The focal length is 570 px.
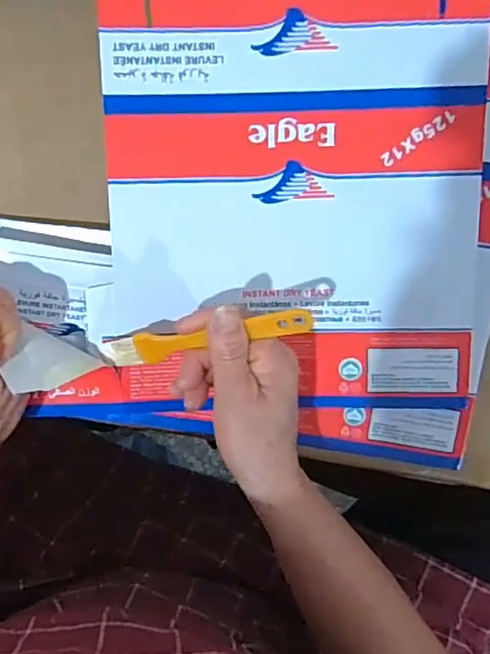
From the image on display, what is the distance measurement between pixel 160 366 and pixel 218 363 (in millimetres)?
73

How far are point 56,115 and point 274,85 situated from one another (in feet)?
0.547

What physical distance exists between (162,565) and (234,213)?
28.2 cm

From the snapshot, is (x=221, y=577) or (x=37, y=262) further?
(x=221, y=577)

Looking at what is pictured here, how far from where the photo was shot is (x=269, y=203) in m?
0.372

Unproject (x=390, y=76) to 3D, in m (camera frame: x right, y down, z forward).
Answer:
(0.088, -0.153, 0.358)

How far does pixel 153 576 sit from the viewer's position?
43.8 centimetres

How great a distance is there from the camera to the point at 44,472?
1.608 ft

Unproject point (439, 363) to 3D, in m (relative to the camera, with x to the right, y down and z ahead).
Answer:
(0.129, 0.025, 0.389)

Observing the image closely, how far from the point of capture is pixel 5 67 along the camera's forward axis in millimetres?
409

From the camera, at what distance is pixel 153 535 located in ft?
1.548

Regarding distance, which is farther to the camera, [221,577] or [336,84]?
[221,577]

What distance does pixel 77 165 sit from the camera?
1.382 ft

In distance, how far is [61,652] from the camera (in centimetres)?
25.7

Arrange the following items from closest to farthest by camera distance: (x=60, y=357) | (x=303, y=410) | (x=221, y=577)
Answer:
(x=60, y=357)
(x=303, y=410)
(x=221, y=577)

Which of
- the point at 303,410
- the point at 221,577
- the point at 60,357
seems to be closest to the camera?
the point at 60,357

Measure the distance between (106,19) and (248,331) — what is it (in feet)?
0.672

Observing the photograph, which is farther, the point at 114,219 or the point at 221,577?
the point at 221,577

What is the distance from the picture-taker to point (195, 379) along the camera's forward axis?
34.4 cm

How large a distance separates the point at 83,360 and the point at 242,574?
23.2cm

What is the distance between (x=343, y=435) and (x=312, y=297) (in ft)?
0.329

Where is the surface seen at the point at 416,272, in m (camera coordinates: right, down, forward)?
(0.111, -0.035, 0.381)

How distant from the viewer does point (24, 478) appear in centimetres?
46.8
